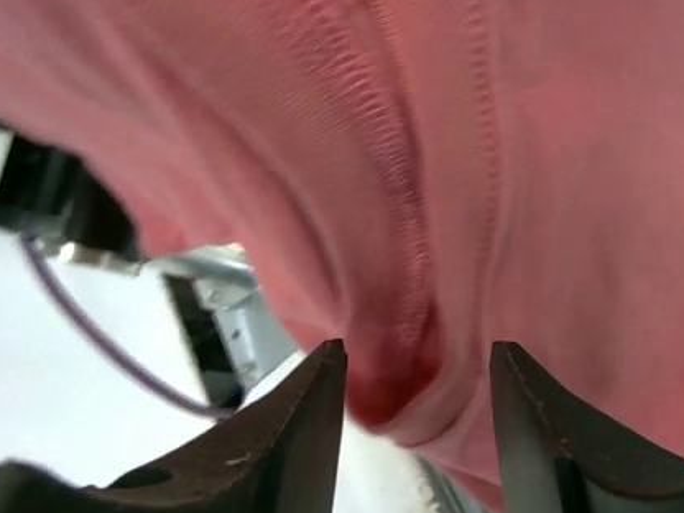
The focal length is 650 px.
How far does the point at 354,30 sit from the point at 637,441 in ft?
0.270

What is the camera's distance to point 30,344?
0.617m

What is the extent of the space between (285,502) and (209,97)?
0.237ft

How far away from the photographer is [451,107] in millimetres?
127

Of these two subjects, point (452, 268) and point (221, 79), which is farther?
point (452, 268)

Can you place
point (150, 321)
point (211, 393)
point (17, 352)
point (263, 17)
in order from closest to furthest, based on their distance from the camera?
point (263, 17) < point (211, 393) < point (150, 321) < point (17, 352)

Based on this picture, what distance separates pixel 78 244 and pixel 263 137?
247mm

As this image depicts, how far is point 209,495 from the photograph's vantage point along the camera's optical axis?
66 mm

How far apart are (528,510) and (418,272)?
0.209 ft

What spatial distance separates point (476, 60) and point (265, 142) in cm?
4.4

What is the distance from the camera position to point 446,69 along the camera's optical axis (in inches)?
4.89

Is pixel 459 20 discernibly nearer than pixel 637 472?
No

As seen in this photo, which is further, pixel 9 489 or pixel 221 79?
pixel 221 79

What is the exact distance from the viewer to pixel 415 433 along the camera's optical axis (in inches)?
6.67

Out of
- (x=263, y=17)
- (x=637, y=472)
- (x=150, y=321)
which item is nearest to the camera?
(x=637, y=472)

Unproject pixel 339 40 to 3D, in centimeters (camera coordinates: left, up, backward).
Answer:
(0.0, 3.8, -11.5)

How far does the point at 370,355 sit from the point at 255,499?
86 millimetres

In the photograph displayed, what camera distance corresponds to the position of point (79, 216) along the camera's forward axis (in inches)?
13.34

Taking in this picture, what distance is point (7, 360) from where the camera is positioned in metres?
0.635

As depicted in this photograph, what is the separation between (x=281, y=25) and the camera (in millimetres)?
112

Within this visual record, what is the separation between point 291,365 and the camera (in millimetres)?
414

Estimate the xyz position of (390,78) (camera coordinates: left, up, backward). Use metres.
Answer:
(-0.009, 0.034, -0.122)

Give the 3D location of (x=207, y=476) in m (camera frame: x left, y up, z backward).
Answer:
(0.015, -0.025, -0.077)
